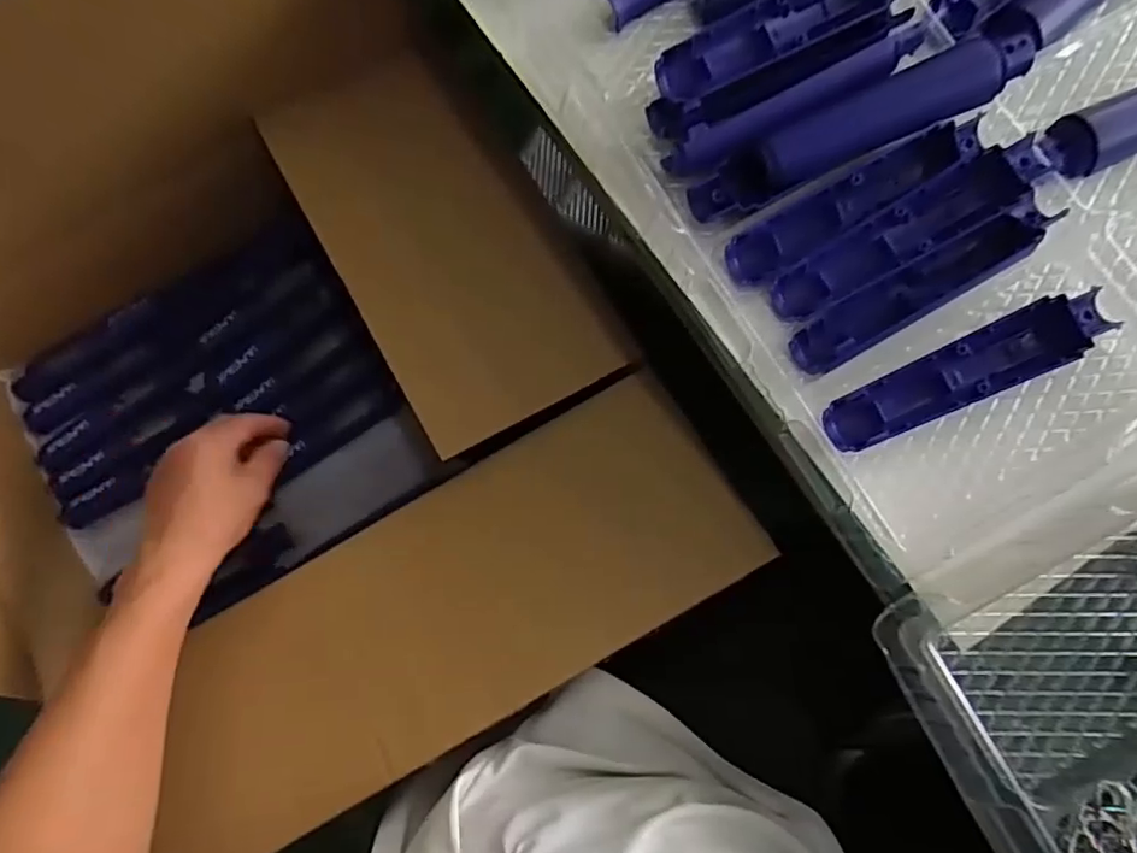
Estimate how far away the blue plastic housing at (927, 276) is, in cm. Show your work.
Edges: (797, 367), (1064, 210)
True span: about 17.9 cm
Span in the image = sqrt((1064 - 797)^2 + (367 - 210)^2) = 310 px
Focal length: about 680 px
Depth = focal length * true span / span in the image = 680 * 17.9 / 310 = 39.3 cm
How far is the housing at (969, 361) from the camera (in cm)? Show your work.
Edges: (825, 433), (1098, 311)
True span: about 17.1 cm
Span in the image = sqrt((1098 - 825)^2 + (433 - 311)^2) = 299 px
Depth = focal length * true span / span in the image = 680 * 17.1 / 299 = 38.9 cm
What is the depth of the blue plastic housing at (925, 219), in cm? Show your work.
Edges: (771, 306), (1042, 156)
True span: about 18.2 cm
Span in the image = sqrt((1042 - 771)^2 + (306 - 156)^2) = 310 px
Depth = focal length * true span / span in the image = 680 * 18.2 / 310 = 39.9 cm
